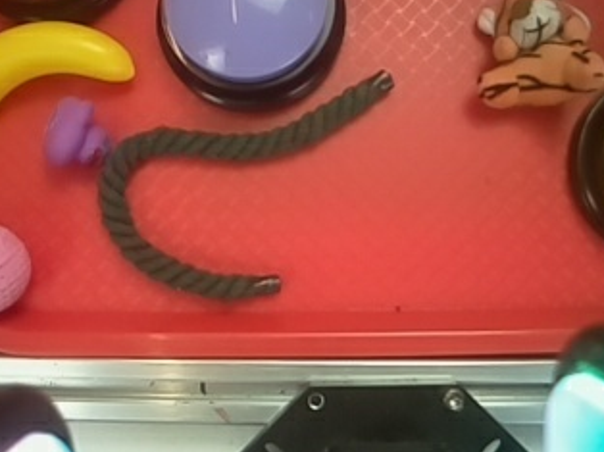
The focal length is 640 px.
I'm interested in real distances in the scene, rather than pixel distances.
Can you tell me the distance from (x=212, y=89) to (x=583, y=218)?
183mm

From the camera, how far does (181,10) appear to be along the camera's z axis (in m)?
0.271

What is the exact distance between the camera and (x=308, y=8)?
0.886ft

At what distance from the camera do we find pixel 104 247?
0.976 ft

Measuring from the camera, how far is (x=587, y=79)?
26.4 cm

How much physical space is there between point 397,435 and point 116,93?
8.01 inches

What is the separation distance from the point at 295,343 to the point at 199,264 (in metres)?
0.057

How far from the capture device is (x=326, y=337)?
286mm

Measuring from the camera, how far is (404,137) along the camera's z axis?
297mm

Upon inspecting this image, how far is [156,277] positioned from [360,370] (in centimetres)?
10.1

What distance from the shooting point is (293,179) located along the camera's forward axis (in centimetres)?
29.7

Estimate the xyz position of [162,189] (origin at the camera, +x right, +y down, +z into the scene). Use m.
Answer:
(-0.065, -0.017, 0.298)

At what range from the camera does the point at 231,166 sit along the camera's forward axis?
0.297 m

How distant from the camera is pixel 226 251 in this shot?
29.7cm

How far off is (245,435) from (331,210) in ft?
0.360

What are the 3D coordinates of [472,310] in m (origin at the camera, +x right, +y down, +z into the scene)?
(0.079, 0.040, 0.295)

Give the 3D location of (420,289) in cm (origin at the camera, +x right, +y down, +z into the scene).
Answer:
(5.5, 3.0, 29.5)

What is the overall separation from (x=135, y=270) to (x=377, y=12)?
16.7cm
